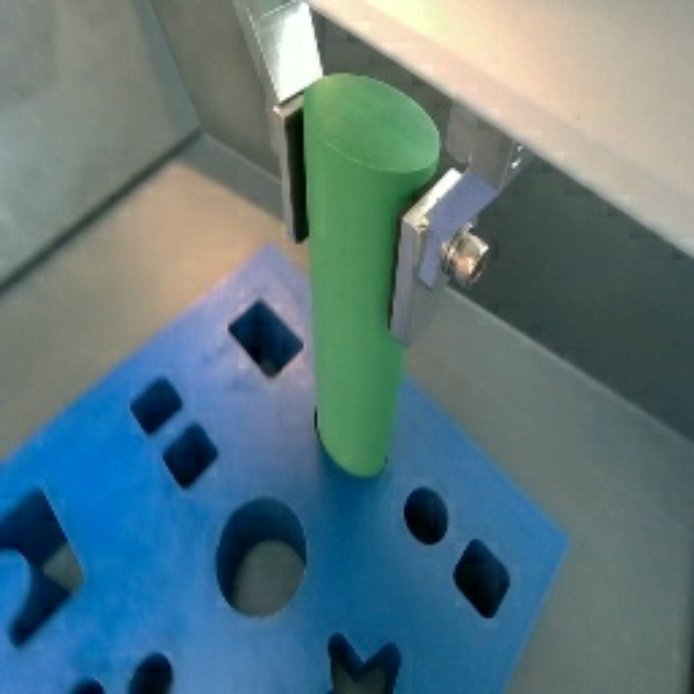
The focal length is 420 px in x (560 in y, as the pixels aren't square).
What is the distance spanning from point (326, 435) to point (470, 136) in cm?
13.1

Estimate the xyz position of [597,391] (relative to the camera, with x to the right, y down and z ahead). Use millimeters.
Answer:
(197, 26, 319)

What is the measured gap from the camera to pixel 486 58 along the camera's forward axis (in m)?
0.074

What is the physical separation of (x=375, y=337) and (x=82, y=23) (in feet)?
1.293

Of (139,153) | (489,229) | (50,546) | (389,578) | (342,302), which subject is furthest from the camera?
(139,153)

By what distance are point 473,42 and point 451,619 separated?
18.1 centimetres

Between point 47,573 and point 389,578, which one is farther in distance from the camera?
point 47,573

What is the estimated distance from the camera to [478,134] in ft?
0.327

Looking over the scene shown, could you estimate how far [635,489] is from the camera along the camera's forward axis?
283 mm

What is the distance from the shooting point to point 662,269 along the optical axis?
27.1cm

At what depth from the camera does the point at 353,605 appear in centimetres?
19.3

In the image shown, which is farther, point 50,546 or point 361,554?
point 50,546

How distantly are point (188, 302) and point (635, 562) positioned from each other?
0.337 meters

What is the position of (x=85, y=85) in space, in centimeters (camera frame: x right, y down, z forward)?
(-22.6, -17.5, 37.3)

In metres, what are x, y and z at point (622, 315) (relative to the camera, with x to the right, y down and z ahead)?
(0.198, -0.016, 0.294)

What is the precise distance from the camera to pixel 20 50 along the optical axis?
345 millimetres

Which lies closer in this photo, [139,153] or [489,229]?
[489,229]

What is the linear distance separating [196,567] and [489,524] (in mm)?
144

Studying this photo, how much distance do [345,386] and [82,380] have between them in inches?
8.75

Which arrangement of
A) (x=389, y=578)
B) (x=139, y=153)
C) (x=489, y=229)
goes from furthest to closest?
(x=139, y=153)
(x=489, y=229)
(x=389, y=578)

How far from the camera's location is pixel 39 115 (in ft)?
1.151

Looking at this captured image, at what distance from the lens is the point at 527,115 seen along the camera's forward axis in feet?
0.236

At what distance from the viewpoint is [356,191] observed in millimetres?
114
